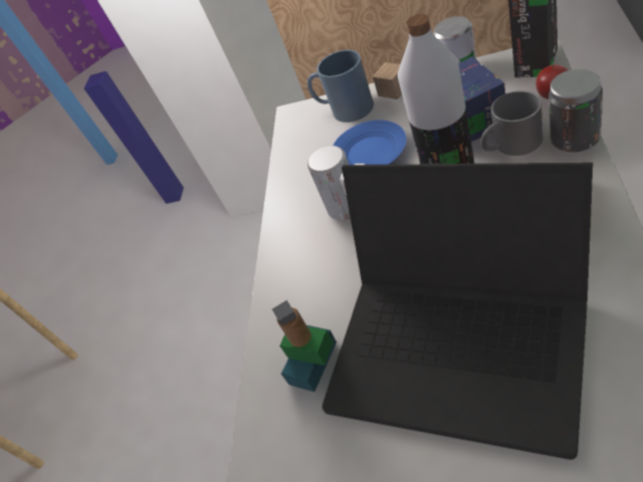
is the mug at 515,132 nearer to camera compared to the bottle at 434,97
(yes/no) No.
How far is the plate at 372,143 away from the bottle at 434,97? Best guess: 31.3 cm.
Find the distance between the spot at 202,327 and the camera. It's about 199.0 cm away.
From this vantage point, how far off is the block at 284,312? The block at 284,312 sits about 77.5 cm away.
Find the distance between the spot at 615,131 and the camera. Its depth is about 199.4 cm.
